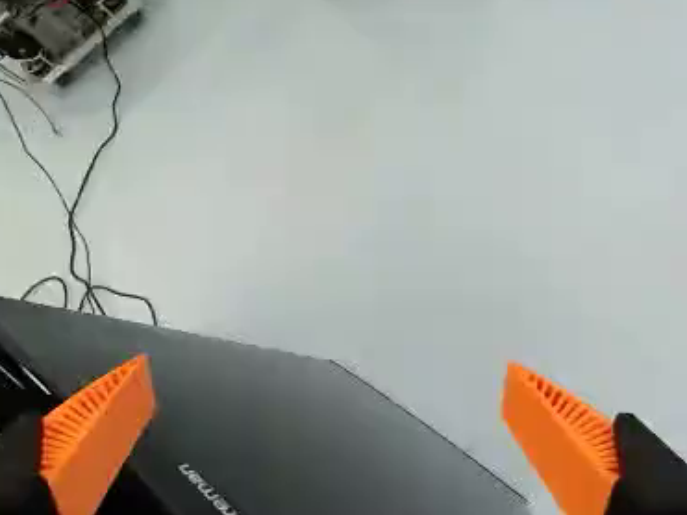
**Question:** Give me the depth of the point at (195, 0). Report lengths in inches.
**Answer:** Looks like 58.2 in.

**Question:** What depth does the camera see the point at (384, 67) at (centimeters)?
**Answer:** Close to 117.2 cm.

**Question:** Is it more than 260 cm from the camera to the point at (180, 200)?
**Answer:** no

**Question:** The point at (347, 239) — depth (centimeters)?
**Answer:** 106.9 cm from the camera.

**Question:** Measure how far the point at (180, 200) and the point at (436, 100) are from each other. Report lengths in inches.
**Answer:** Estimated: 29.2 in.

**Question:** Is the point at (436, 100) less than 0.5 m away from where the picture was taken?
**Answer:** no

